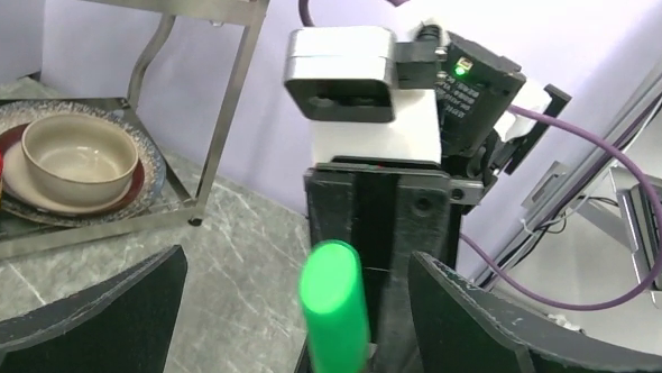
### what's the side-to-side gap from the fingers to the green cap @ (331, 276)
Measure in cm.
right 1.1

